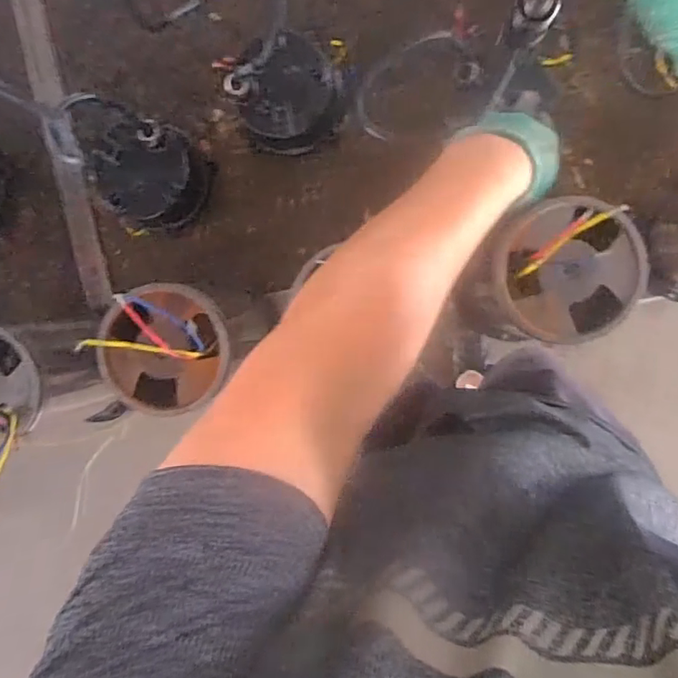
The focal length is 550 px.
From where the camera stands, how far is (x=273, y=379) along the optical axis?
294 millimetres

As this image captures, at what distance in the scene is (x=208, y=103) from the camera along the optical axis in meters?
0.664

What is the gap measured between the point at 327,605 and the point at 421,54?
59.7 cm

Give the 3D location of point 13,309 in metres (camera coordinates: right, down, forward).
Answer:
(-0.432, -0.039, 0.724)

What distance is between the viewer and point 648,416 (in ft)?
4.541

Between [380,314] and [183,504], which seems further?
[380,314]

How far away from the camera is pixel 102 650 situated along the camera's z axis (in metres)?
0.212

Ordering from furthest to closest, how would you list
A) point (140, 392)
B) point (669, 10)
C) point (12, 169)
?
point (12, 169) → point (140, 392) → point (669, 10)

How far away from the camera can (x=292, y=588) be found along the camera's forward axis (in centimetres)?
24.4

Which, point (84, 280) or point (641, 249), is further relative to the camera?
point (84, 280)

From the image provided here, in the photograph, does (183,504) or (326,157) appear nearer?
(183,504)

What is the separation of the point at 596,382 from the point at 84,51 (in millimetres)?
1362

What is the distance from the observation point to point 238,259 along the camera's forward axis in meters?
0.672

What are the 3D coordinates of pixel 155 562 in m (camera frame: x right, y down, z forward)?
(-0.080, 0.097, 0.236)

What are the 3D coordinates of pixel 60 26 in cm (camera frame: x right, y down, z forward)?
(-34.1, -38.3, 66.7)

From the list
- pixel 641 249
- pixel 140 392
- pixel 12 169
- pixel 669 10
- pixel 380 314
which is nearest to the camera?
pixel 669 10

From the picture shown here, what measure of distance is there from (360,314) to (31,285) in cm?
59.6

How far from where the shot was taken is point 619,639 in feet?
0.778

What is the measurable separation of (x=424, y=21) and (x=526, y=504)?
0.538m

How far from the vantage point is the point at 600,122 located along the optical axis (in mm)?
605

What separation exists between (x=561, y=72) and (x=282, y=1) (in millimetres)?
314

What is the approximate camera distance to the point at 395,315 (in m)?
0.332
